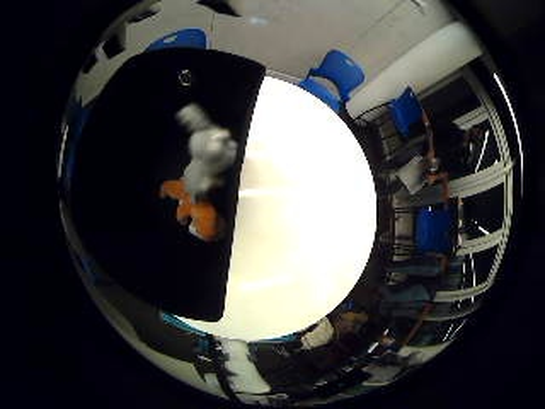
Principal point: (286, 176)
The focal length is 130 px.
From the viewpoint of this photo, the spot at 288,67 is 53.4 inches away.
The depth of the spot at 389,92 is 50.5 inches.
In this image, the spot at 261,118 is behind the spot at 213,222 by roughly 7.8 inches.
Comparing how far the spot at 283,280 and the spot at 269,89 are from the camera, the nearer is the spot at 283,280.
Measured from the camera, the spot at 327,155 is 19.8 inches away.
Taking depth into account, the spot at 261,118 and the spot at 389,92 are 78.5 inches apart.
Measured point to point, the spot at 288,67 and the spot at 269,89 are 53.8 inches apart.
